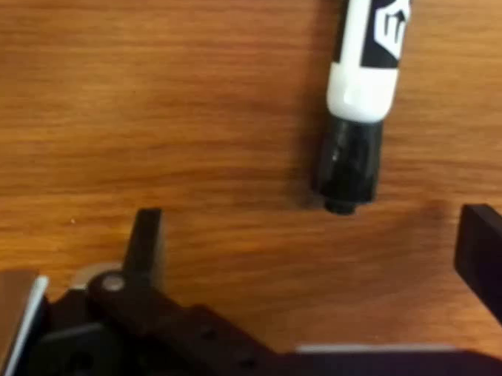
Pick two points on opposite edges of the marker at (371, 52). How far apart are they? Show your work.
Actual span: about 1.7 cm
Edges: (337, 47), (401, 58)
Apparent span = sqrt((401 - 337)^2 + (58 - 47)^2) = 65 px
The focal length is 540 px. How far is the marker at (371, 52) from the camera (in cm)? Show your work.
Distance = focal length * actual span / apparent span = 540 * 1.7 / 65 = 14.1 cm
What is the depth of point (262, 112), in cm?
15.9
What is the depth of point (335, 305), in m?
0.181
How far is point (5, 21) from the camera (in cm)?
15.0
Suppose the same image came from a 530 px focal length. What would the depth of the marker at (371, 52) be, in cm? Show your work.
Distance = focal length * actual span / apparent span = 530 * 1.7 / 65 = 13.9 cm
